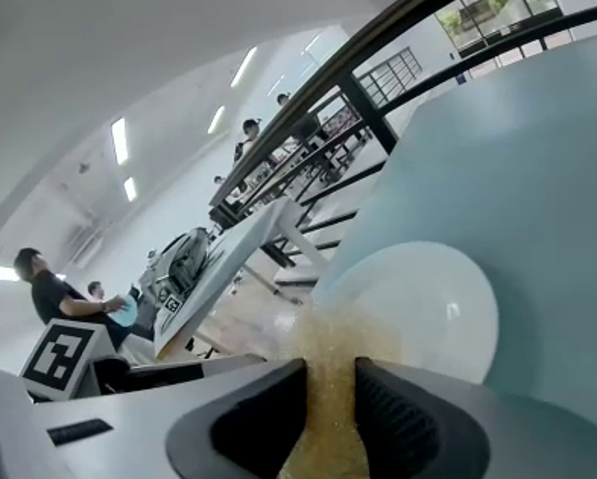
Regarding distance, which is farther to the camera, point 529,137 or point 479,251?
point 529,137

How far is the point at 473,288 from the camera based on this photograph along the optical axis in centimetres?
11.9

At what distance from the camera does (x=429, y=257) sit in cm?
16.4

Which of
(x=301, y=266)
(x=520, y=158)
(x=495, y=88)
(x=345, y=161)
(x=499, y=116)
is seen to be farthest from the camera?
(x=345, y=161)

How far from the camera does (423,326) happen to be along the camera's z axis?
135 mm

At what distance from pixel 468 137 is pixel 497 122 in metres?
0.048

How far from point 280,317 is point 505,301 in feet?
6.558

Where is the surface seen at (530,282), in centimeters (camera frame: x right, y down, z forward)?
(14.3, 2.6, 9.9)

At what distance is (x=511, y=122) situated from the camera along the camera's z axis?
0.206 metres

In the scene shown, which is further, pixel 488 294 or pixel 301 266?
pixel 301 266

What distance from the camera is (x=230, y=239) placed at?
4.002 ft

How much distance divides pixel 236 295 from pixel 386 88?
4.762 meters

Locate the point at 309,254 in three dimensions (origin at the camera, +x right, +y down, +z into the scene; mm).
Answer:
(54, 79, 1181)

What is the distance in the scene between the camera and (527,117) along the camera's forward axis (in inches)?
7.34

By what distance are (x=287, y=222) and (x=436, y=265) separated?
96.4cm

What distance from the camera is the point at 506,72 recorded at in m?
0.306

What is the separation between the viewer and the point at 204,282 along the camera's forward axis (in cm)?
95.4

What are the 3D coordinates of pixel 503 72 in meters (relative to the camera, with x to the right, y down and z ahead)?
(0.424, -0.371, 0.315)

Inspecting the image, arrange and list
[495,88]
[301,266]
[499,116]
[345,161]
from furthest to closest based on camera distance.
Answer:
[345,161] > [301,266] > [495,88] > [499,116]

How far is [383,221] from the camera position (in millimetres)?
266

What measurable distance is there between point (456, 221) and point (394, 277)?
8.1cm

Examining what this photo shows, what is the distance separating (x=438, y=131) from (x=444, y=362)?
0.379 m

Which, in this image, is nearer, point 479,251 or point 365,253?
point 479,251
